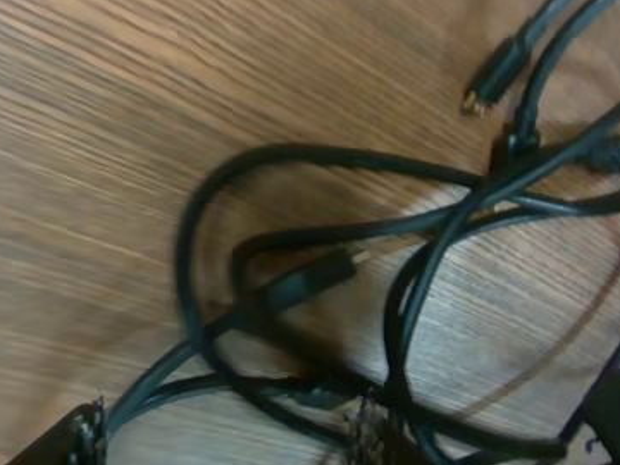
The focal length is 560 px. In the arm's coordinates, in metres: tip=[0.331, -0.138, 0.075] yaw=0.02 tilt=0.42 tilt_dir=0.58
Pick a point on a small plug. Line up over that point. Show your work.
Small plug: at (502, 68)
Spot straight below the gripper: (132, 284)
Offset right in the picture ≈ 0.132 m
Offset up in the picture ≈ 0.069 m
Picture right, in the arm's axes = (cos(yaw), sin(yaw)) = (cos(0.02), sin(0.02)) = (1.000, 0.020)
Picture up, in the arm's axes = (-sin(yaw), cos(yaw)) = (-0.020, 1.000)
Move = offset right × picture right + offset up × picture up = 0.132 × (1.000, 0.020) + 0.069 × (-0.020, 1.000) = (0.131, 0.072) m
New position = tip + move = (0.331, -0.138) + (0.131, 0.072) = (0.462, -0.066) m
Distance to move = √(0.131² + 0.072²) = 0.149 m
Lined up before the move (within 0.02 m)? 0.149 ≥ 0.02, so no
